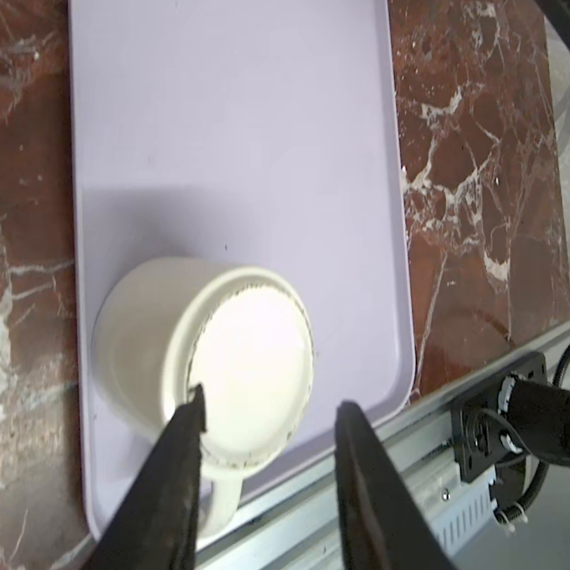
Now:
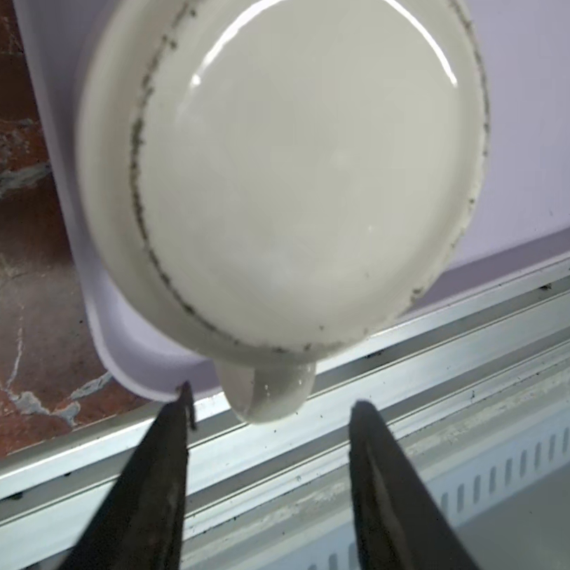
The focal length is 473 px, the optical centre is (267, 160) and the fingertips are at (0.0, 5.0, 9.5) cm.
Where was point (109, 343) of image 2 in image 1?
[93, 508]
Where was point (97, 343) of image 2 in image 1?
[87, 511]
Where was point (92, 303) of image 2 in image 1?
[88, 480]
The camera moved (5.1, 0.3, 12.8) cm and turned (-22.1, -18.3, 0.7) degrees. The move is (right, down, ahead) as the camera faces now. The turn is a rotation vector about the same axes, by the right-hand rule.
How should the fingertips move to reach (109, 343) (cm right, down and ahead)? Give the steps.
Match in image 1: (93, 508)
Lens distortion: small
Corrected for the turn = (93, 508) rotated by (22.1, 18.3, -0.7) degrees = (270, 270)
Shift in x = 270 - 109 = 161 px
Pixels from centre = 270 - 267 = 3 px
Depth = (focal length × move right - pixels from centre × move ahead) / shift = (473 × 5.1 - 3 × 12.8) / 161 = (2412.3 - 38.4) / 161 = 2373.9 / 161 = 14.7 cm
Right of the camera ≈ -4.9 cm
Down from the camera ≈ 5.3 cm
Offset = (right, down, depth) - fingertips = (-4.9, 5.3, 14.7) - (0.0, 5.0, 9.5) = (-4.9, 0.3, 5.2) cm
Between the fingers? no
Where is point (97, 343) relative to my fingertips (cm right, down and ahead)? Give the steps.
Match in image 1: (87, 511)
Lens distortion: small
Corrected for the turn = (87, 511) rotated by (22.1, 18.3, -0.7) degrees = (265, 271)
Shift in x = 265 - 97 = 168 px
Pixels from centre = 265 - 267 = -2 px
Depth = (focal length × move right - pixels from centre × move ahead) / shift = (473 × 5.1 - (-2) × 12.8) / 168 = (2412.3 - (-25.6)) / 168 = 2437.9 / 168 = 14.5 cm
Right of the camera ≈ -5.2 cm
Down from the camera ≈ 5.3 cm
Offset = (right, down, depth) - fingertips = (-5.2, 5.3, 14.5) - (0.0, 5.0, 9.5) = (-5.2, 0.3, 5.0) cm
Between the fingers? no
